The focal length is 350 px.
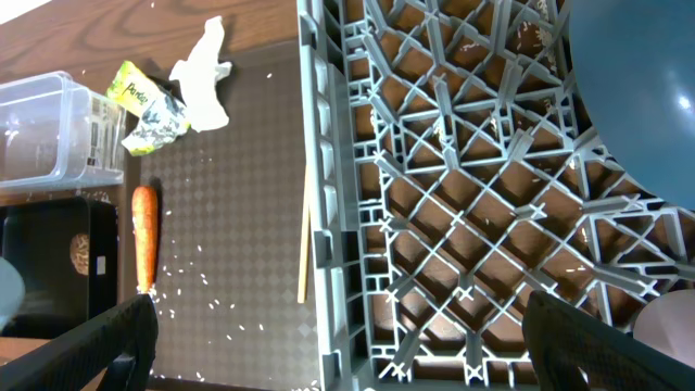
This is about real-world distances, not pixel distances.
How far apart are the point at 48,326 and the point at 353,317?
18.71 inches

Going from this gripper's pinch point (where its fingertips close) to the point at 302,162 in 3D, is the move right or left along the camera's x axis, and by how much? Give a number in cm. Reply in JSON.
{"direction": "left", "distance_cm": 4.7}

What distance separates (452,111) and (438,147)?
0.036m

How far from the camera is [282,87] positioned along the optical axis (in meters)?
0.417

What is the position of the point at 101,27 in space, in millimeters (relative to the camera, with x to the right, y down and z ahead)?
(-379, -260, 546)

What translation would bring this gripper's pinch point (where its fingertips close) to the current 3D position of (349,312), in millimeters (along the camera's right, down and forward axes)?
(5, 73, 225)

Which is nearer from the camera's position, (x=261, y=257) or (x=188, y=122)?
(x=261, y=257)

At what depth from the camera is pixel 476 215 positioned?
32.9cm

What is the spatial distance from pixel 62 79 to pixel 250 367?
0.400 m

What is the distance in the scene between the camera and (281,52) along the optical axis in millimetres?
422

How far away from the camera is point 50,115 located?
53.9cm

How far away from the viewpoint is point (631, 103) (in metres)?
0.184

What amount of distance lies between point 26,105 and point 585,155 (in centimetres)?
70.1

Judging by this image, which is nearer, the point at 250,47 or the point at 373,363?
the point at 373,363

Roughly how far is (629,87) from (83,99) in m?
0.534

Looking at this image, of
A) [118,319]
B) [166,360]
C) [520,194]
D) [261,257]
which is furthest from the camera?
[166,360]

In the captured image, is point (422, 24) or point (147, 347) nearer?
point (147, 347)

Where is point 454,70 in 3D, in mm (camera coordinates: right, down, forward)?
(106, -119, 338)

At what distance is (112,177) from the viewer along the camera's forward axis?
0.473m

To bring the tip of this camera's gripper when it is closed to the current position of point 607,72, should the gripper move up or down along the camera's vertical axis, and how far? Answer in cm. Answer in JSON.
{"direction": "up", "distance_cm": 10.0}

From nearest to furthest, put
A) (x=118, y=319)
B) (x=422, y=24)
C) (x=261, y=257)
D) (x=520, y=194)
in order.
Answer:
(x=118, y=319)
(x=520, y=194)
(x=422, y=24)
(x=261, y=257)

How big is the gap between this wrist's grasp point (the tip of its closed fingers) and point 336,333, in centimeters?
20.2

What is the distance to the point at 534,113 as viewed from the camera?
308 millimetres

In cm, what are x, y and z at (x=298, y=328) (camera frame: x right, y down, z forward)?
(-5.0, 14.6, 38.1)

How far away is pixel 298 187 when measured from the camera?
1.304 feet

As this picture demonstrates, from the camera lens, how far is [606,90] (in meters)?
0.189

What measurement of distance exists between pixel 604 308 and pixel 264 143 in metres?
0.366
